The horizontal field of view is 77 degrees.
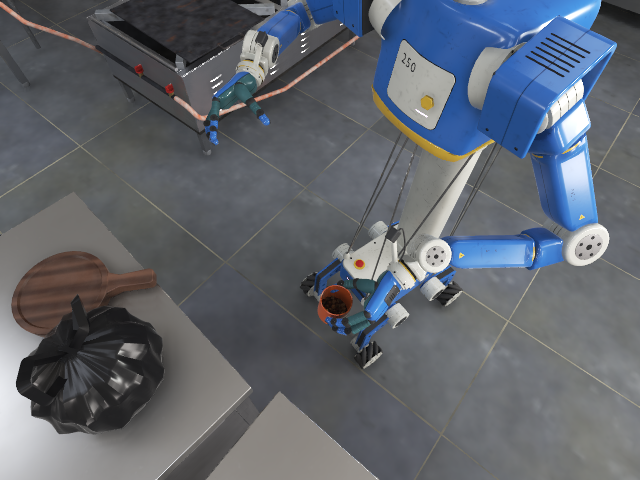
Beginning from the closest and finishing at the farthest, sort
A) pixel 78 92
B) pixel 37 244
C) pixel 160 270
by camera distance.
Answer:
pixel 37 244 < pixel 160 270 < pixel 78 92

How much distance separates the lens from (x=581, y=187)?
76.5 cm

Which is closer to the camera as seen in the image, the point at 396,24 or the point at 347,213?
the point at 396,24

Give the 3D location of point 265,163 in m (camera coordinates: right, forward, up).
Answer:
(-0.320, 2.384, 0.450)

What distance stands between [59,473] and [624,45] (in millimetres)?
4118

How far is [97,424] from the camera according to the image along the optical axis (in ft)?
2.449

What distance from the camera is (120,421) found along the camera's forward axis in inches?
30.76

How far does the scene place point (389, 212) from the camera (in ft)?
7.261

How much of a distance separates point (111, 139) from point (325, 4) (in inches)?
75.71

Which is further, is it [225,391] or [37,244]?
[37,244]

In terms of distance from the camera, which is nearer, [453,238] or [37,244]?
[453,238]

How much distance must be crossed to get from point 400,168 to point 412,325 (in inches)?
37.87

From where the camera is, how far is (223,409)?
2.849 feet

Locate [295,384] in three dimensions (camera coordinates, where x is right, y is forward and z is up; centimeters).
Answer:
(-10.4, 172.7, -61.5)

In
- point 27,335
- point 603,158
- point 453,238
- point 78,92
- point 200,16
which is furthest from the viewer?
point 78,92

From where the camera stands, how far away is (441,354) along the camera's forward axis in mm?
1806

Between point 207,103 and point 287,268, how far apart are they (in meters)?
0.980

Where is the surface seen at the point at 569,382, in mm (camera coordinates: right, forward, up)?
(1078, 1752, -616)

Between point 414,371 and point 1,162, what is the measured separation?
2.546 meters

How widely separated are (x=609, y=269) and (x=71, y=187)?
289.3 centimetres

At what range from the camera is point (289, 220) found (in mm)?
2173

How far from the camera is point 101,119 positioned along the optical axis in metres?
2.553

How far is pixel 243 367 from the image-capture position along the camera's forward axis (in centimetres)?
176.0
